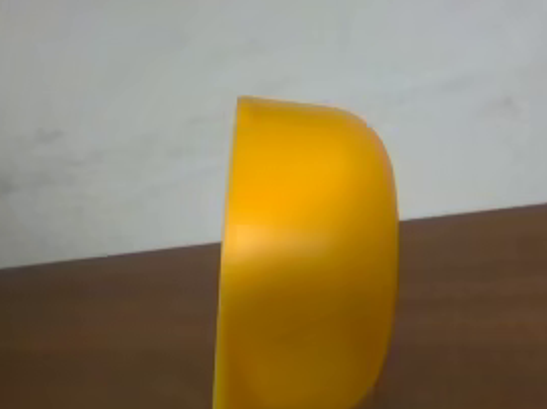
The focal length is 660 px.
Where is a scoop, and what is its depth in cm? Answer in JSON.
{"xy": [310, 219], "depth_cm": 9.4}
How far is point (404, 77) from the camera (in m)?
0.51
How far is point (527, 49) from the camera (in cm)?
46.2
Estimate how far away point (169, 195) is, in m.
0.70
